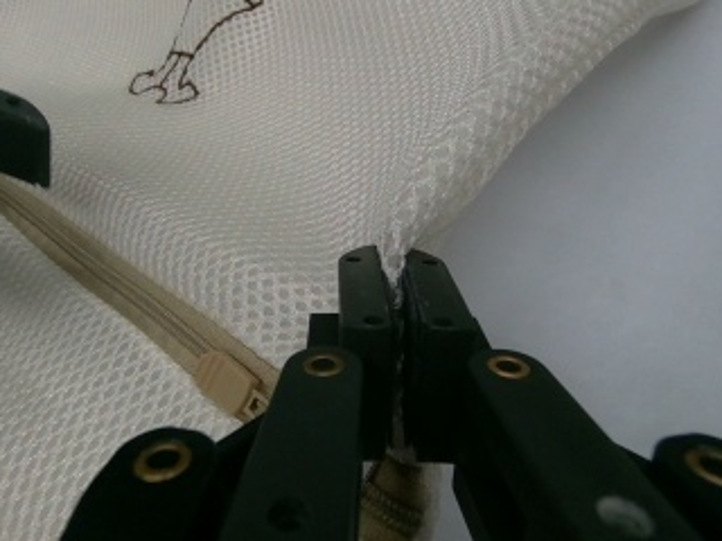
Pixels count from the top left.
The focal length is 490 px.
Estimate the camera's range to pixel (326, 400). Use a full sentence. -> Relative to the camera, pixel (326, 400) sits at a depth of 0.064 m.
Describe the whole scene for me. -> Your black gripper fingers, with brass-coloured rings at their joints, are closed on the edge of a white mesh bag. A tan zipper with a blocky slider runs across the left side, and part of a dark brown line drawing shows near the top. The bag rests on a plain, pale surface, and part of another dark object shows at the left edge.
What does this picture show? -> A black gripper is pinching the edge of a white mesh bag that has a tan zipper.
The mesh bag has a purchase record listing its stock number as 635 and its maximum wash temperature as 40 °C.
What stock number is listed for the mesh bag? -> Stock number 635.
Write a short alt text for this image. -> Black gripper jaws holding the edge of a white mesh zippered bag.
